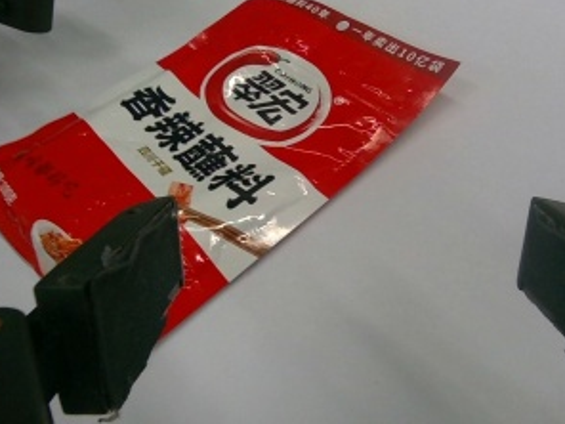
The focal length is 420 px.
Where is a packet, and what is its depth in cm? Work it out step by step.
Location: (249, 123)
Edge pixels: (28, 262), (419, 50)
Apparent size = sqrt((419 - 28)^2 + (262 - 50)^2) = 445 px
Real size ≈ 22.4 cm
Distance = focal length * real size / apparent size = 420 * 22.4 / 445 = 21.1 cm
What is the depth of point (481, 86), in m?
0.234
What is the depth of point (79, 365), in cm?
6.3
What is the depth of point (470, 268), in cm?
17.5
